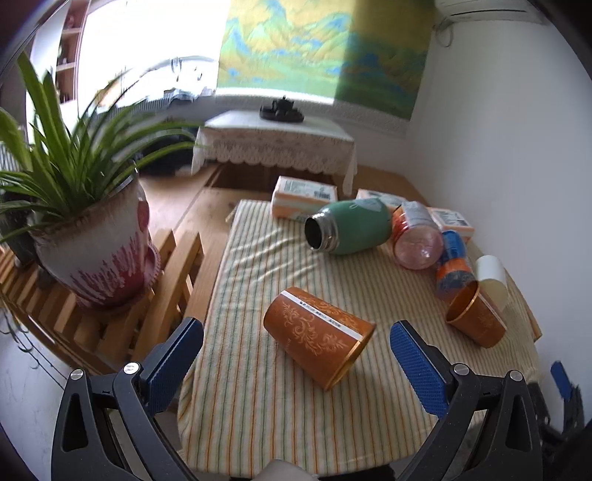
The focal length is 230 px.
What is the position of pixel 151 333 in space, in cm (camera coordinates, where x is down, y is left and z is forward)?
(9.7, 17.5, 21.9)

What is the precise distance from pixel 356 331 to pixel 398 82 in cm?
181.8

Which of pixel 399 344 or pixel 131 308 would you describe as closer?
pixel 399 344

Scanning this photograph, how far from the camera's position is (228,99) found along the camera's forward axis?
50.92 inches

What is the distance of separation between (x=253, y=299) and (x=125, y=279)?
155mm

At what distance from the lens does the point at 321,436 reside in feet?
0.502

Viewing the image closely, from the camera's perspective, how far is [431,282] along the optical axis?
1.076 feet

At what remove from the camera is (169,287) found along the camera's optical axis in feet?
0.897

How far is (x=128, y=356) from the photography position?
19.6 centimetres

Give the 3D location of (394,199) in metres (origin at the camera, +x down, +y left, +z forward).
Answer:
(-0.109, -0.199, 0.429)

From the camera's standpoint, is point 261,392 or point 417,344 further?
point 261,392

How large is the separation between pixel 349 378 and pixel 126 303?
279 millimetres

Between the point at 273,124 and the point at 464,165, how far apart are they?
111.6 centimetres

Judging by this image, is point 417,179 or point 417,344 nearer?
point 417,344

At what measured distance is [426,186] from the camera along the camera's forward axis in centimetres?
142.6

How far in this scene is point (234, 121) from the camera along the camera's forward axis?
96.3 cm

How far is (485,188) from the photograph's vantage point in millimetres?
867

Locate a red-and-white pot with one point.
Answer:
(92, 236)
